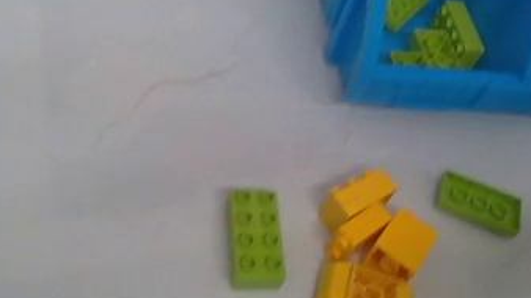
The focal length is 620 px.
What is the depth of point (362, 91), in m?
0.47
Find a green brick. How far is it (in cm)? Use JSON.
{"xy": [256, 262], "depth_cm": 38.4}
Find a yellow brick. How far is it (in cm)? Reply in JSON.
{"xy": [368, 223], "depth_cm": 40.8}
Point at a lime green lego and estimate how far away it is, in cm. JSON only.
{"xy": [470, 199], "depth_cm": 46.8}
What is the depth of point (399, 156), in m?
0.49
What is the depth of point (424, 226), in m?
0.42
